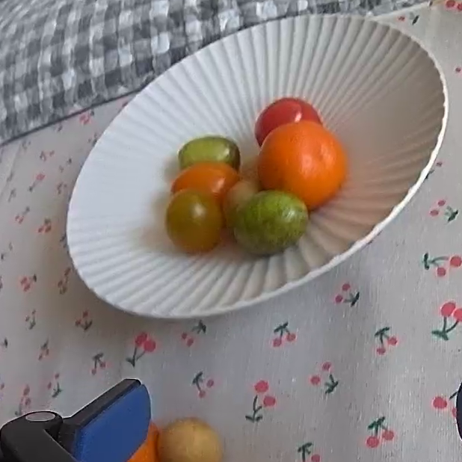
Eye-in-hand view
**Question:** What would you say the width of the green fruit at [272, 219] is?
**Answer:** 3 centimetres.

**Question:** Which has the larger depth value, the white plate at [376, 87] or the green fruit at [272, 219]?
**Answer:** The white plate.

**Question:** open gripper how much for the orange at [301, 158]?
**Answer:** 4 centimetres.

